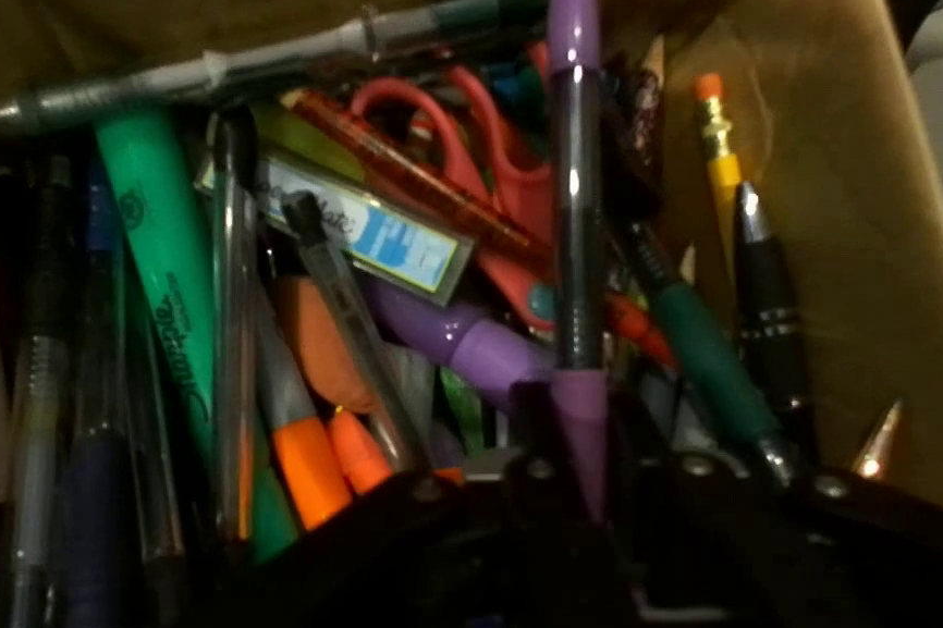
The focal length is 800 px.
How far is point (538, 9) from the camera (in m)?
0.184
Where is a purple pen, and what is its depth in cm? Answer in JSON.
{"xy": [468, 344], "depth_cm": 18.3}
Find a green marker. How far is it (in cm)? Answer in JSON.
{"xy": [163, 222], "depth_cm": 18.3}
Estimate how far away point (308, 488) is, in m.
0.184
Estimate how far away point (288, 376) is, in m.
0.189
